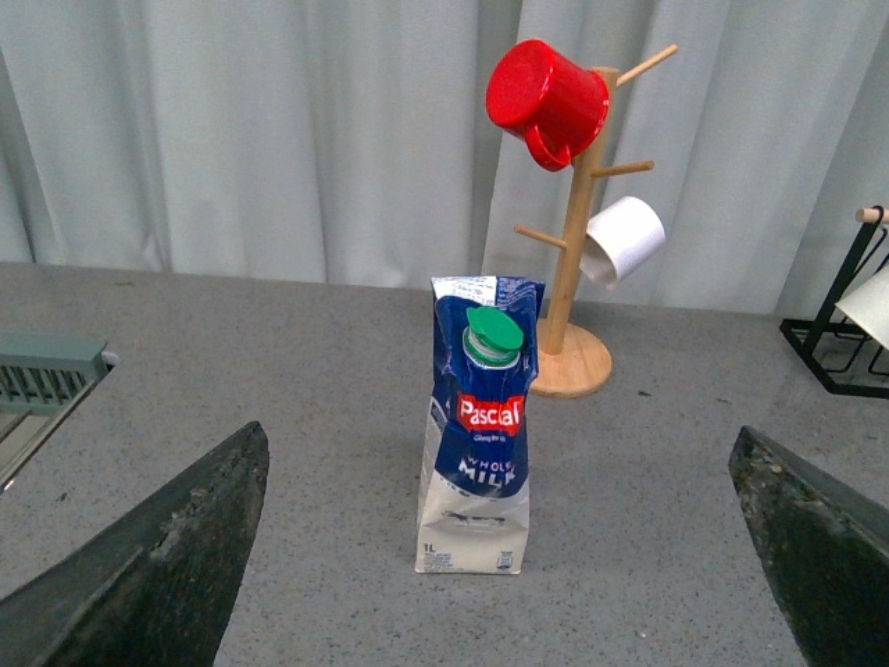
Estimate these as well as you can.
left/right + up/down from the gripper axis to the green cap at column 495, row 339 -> Right by 1.6 centimetres, down by 7.6 centimetres
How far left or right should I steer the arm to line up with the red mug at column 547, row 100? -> Right by 6.4 centimetres
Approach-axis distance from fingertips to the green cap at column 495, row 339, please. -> 17.0 centimetres
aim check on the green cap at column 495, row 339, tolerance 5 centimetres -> No
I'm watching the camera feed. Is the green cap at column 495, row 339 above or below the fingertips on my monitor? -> Above
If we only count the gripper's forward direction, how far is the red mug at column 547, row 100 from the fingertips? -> 34.4 centimetres
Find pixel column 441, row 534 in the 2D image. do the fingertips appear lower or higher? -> Higher
